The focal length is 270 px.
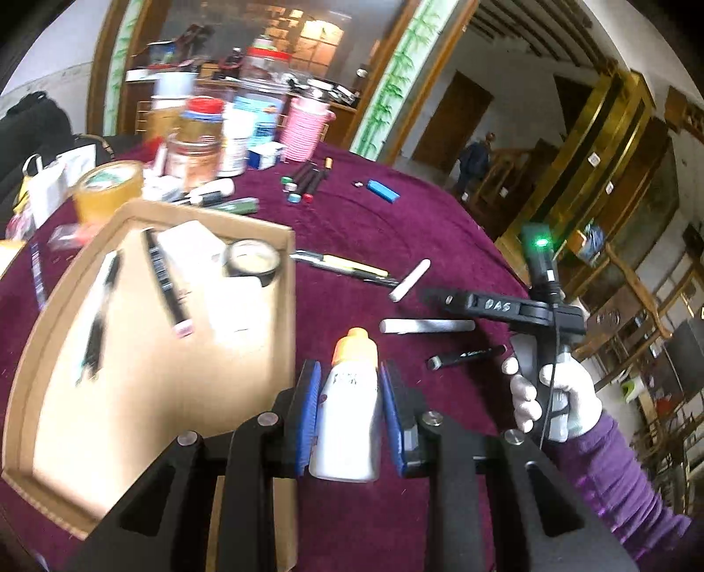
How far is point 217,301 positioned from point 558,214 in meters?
2.365

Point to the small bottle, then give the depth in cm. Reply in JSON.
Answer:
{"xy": [347, 414], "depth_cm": 9.1}

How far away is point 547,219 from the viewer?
1.721 metres

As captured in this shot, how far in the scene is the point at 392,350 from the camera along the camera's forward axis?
270mm

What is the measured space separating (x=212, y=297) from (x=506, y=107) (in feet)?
18.970

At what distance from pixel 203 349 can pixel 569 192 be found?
7.954 ft

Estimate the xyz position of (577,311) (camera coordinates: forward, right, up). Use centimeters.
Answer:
(17.8, 20.3, -1.4)

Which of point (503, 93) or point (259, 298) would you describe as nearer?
point (259, 298)

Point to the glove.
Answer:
(584,397)

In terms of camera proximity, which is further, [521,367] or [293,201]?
[293,201]

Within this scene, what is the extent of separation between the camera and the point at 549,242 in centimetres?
20.5

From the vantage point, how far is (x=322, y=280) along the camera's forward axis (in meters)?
0.303

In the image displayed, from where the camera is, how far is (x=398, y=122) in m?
1.200

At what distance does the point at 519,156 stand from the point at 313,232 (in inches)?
146.53

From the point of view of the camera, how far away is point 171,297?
193mm

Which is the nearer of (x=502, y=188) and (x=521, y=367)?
(x=521, y=367)

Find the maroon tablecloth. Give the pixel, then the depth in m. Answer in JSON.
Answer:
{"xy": [396, 229], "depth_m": 0.467}

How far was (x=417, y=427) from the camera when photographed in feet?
0.247

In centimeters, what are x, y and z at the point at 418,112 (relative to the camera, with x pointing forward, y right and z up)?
(110.2, 34.2, 92.0)

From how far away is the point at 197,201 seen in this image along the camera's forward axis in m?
0.289
